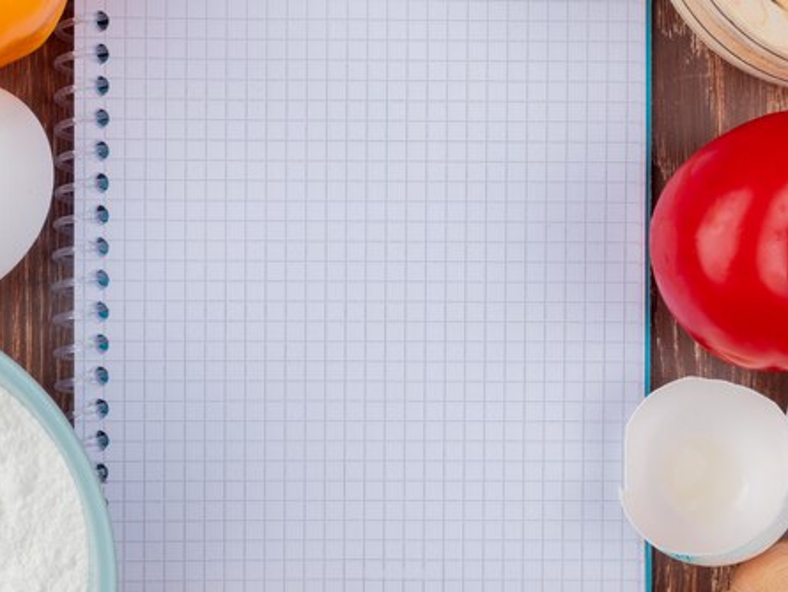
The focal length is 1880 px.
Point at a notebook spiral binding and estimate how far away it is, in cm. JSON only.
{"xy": [69, 220], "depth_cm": 47.9}
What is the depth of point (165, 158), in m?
0.48
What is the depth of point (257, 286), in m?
0.48
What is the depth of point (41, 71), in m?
0.48
